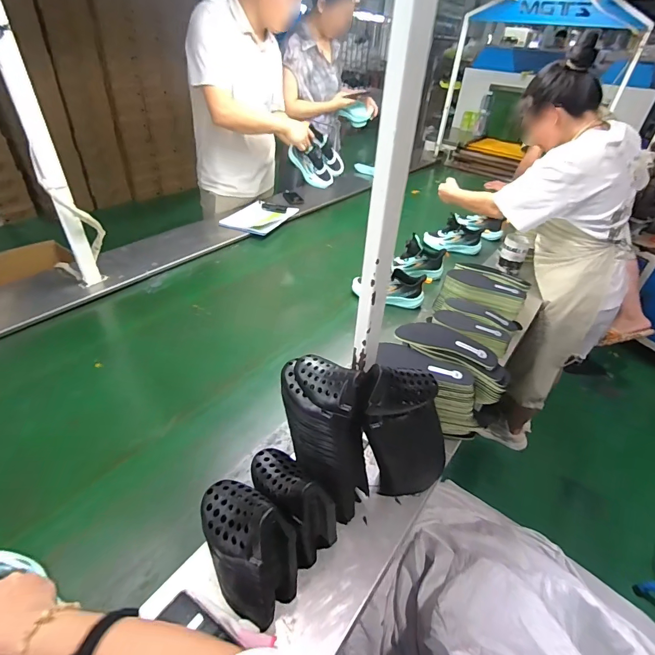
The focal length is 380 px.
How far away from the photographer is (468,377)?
26.85 inches

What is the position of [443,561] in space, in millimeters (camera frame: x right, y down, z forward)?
(261, 526, 856)

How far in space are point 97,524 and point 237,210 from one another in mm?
1256

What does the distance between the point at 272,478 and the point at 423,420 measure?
247 millimetres

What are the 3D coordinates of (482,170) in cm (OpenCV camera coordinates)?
(105.7, -106.8, 258.6)

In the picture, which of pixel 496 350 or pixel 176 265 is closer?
pixel 496 350

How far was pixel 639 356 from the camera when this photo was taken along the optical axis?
1.886 metres

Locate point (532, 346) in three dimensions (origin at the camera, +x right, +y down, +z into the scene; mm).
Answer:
(675, 63, 1253)

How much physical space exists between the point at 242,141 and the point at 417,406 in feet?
4.271

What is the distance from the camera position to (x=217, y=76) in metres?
1.232

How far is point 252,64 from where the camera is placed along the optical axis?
132.3 cm

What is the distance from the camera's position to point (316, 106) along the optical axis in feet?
5.648

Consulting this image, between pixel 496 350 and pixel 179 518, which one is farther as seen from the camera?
pixel 496 350

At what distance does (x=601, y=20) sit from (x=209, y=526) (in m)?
2.528

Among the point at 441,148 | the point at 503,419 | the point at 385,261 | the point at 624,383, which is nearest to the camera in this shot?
the point at 385,261

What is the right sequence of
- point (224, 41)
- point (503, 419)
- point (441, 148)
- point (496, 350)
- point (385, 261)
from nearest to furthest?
point (385, 261) < point (496, 350) < point (224, 41) < point (503, 419) < point (441, 148)

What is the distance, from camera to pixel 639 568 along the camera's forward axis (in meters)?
1.157

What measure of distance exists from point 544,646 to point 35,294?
141.0 cm

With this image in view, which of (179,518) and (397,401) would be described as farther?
(179,518)

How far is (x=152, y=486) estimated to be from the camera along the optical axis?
2.198 ft

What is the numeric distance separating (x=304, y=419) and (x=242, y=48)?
129.9 cm

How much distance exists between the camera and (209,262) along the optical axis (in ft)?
4.196

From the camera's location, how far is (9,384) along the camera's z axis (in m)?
0.804
